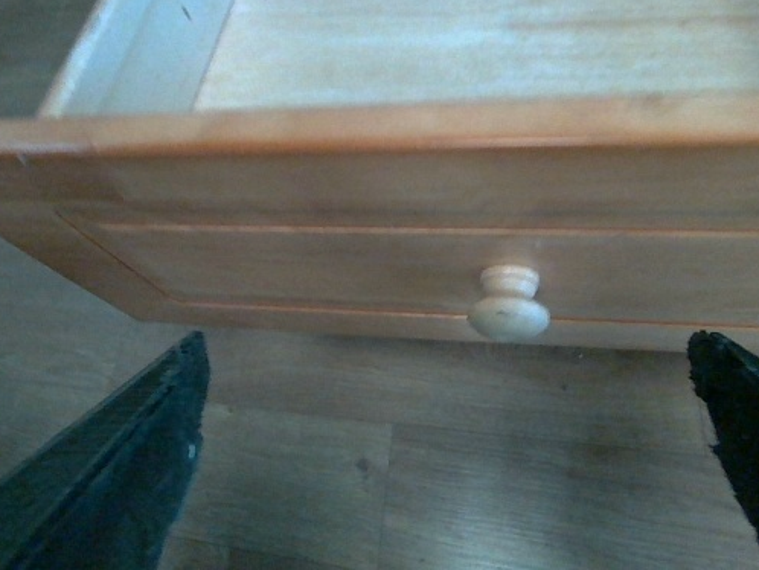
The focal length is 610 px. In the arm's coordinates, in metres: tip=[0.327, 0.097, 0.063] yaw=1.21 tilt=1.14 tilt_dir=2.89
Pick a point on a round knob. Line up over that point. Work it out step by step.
Round knob: at (509, 305)
Going straight down, the gripper lands at: (533, 565)
Gap right in the picture ≈ 0.010 m (measured in the arm's xy plane; from this camera angle, the point appears left of the landing spot)
Gap up in the picture ≈ 0.040 m
Picture right, in the arm's axes = (cos(yaw), sin(yaw)) = (cos(1.21), sin(1.21)) = (0.353, 0.936)
Picture up, in the arm's axes = (-sin(yaw), cos(yaw)) = (-0.936, 0.353)
Move = gap right × picture right + gap up × picture up = 0.010 × (0.353, 0.936) + 0.040 × (-0.936, 0.353) = (-0.034, 0.023) m
New position = tip + move = (0.327, 0.097) + (-0.034, 0.023) = (0.293, 0.120) m
Length of the move = √((-0.034)² + 0.023²) = 0.041 m
Lined up already (within 0.02 m)? 0.041 ≥ 0.02, so no
